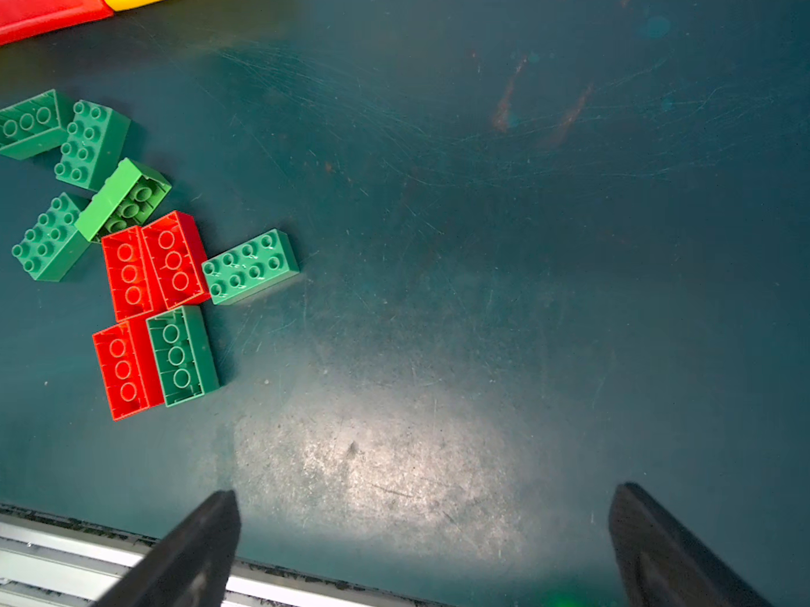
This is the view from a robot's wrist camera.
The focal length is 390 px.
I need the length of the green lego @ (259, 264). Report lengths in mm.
Approximately 67mm.
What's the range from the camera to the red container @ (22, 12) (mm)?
Approximately 310mm.
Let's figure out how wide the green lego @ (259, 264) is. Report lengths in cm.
Approximately 3.3cm.
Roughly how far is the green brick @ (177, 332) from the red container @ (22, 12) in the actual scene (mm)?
Approximately 270mm.
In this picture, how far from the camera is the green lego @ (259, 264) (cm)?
Approximately 28.8cm.
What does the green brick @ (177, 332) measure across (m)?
Approximately 0.039m.
